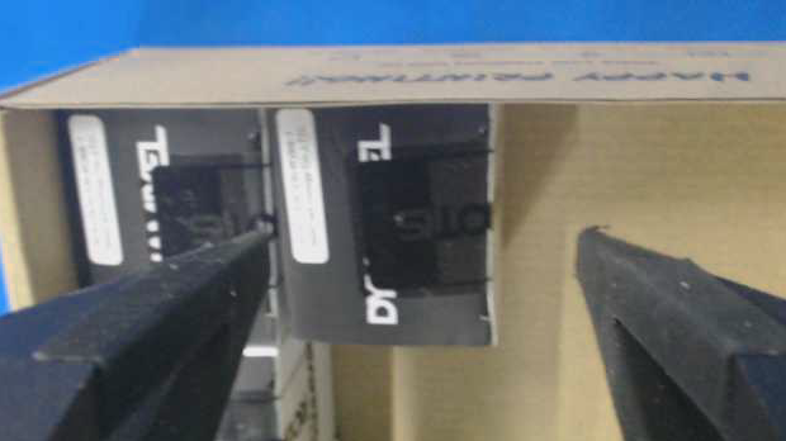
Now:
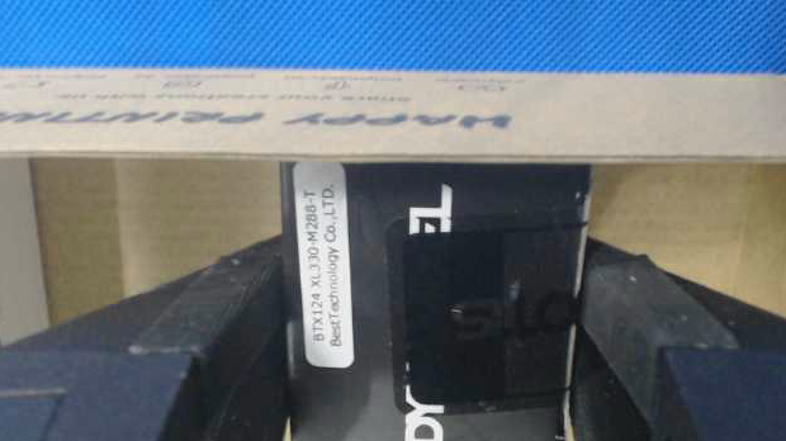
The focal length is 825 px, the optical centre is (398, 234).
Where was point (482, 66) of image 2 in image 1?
[699, 38]
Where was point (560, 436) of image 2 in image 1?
moved
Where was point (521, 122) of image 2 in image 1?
[760, 76]
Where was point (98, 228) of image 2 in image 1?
hidden
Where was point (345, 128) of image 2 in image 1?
[625, 81]
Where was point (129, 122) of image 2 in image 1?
[456, 79]
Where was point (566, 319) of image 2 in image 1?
moved
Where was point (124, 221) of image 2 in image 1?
hidden
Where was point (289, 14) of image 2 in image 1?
out of view
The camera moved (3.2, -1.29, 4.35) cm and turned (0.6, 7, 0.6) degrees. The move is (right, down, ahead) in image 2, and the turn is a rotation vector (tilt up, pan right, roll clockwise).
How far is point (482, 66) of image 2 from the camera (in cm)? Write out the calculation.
Match in image 1: (699, 38)
Lens distortion: small
Corrected for the turn = (699, 38) rotated by (-0.6, -7, -0.6) degrees = (587, 51)
Disparity in x = 587 - 482 = 105 px
Pixels from centre = 587 - 398 = 189 px
Depth = (focal length · move right - pixels from centre · move ahead) / disparity = (825 · 3.2 - 189 · 4.35) / 105 = (2640 - 822.15) / 105 = 1817.85 / 105 = 17.3 cm
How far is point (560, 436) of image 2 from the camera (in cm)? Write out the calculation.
Match in image 1: it moved, so can't triangulate
Estimated depth ≈ 13.5 cm
